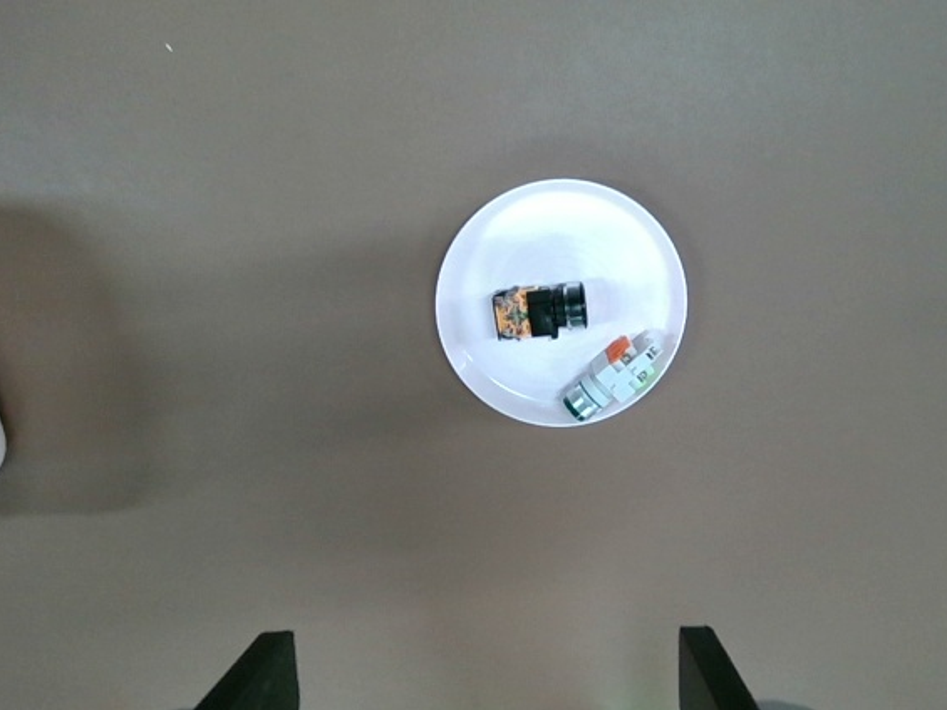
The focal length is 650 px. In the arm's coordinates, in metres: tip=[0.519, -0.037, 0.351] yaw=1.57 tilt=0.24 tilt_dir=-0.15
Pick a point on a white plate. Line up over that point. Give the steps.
White plate: at (557, 230)
Going straight down, the gripper lands at: (525, 331)
Gap right in the image ≈ 0.023 m
Gap up in the image ≈ 0.068 m
Image right, in the arm's axes = (cos(yaw), sin(yaw)) = (cos(1.57), sin(1.57)) = (0.001, 1.000)
Image up, in the arm's axes = (-sin(yaw), cos(yaw)) = (-1.000, 0.001)
Move = gap right × image right + gap up × image up = 0.023 × (0.001, 1.000) + 0.068 × (-1.000, 0.001) = (-0.068, 0.023) m
New position = tip + move = (0.519, -0.037) + (-0.068, 0.023) = (0.451, -0.014) m
Length of the move = √((-0.068)² + 0.023²) = 0.072 m
Lined up to begin with (within 0.02 m)? 0.072 ≥ 0.02, so no
